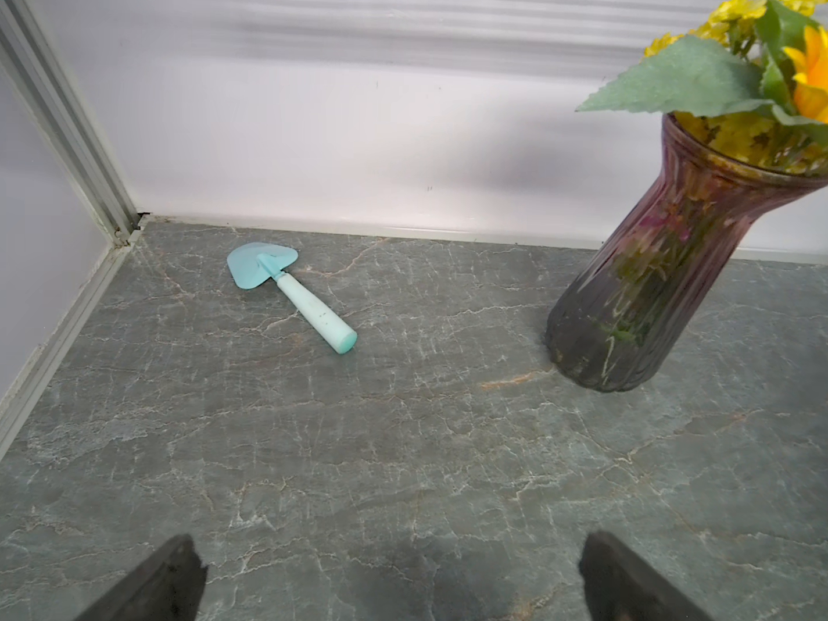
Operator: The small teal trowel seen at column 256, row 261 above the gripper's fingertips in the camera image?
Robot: Yes
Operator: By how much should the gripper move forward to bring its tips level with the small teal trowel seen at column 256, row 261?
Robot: 13.8 inches
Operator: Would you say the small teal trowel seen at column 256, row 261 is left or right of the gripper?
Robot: Left
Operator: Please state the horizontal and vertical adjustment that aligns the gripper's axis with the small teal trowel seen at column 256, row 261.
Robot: 5.4 inches to the left; 1.5 inches down
